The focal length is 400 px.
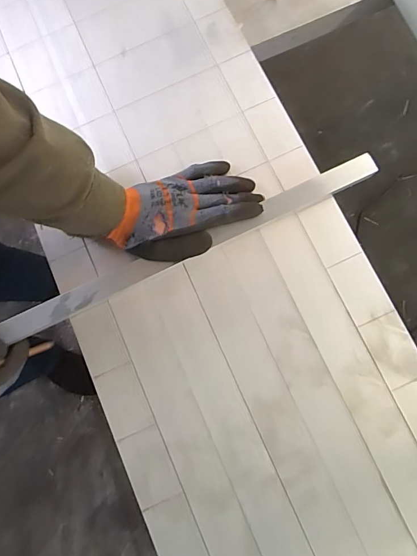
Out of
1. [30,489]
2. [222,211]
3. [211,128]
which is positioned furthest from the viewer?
[30,489]

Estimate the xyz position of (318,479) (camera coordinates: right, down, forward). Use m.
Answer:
(0.118, 0.212, 0.471)

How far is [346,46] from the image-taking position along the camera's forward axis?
1117 millimetres

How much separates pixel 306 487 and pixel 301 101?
104.3 centimetres

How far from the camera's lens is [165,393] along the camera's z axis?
1.580ft

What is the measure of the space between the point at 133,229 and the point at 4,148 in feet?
0.513

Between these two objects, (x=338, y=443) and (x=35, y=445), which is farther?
(x=35, y=445)

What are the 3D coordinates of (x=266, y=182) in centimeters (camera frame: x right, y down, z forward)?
(7.1, -12.0, 48.7)

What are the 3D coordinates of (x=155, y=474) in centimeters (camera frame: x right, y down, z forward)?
(-5.9, 20.9, 46.8)

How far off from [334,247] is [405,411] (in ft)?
0.634

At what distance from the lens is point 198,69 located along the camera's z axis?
0.502 m

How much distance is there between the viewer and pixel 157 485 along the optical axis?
1.534 feet

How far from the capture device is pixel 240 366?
47.9 centimetres

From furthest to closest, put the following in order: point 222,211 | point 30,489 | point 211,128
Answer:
point 30,489 → point 211,128 → point 222,211

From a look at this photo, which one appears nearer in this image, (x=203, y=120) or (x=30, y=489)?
(x=203, y=120)

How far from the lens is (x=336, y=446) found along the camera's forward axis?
0.475 m

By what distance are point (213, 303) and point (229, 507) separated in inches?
8.50

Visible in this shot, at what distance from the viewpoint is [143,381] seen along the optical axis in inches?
19.01

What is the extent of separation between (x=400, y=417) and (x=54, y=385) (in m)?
0.941

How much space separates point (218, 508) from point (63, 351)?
28.88 inches

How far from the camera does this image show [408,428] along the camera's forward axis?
46.9cm

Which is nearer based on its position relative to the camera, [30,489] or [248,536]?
[248,536]

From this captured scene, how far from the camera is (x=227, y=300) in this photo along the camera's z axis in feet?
1.605
